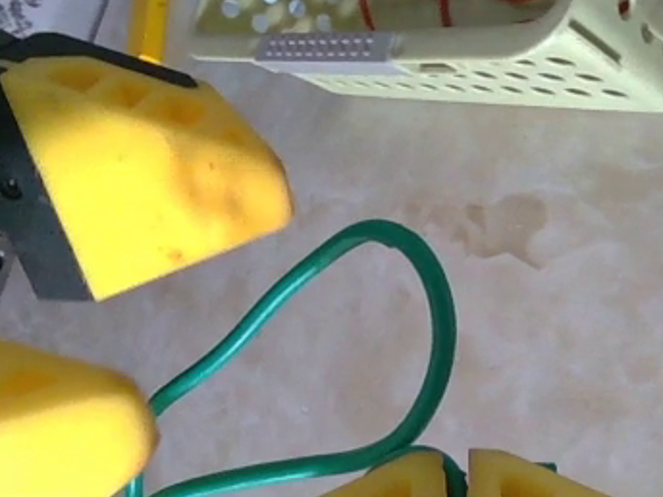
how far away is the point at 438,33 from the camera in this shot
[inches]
Approximately 8.4 inches
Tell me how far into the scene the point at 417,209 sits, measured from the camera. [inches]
Approximately 12.8 inches
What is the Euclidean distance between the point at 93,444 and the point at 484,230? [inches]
Approximately 8.3 inches
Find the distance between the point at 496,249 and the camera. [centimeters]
Approximately 28.6 centimeters
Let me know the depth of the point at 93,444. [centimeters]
Approximately 10.4 centimeters
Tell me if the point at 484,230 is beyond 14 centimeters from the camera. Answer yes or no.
Yes
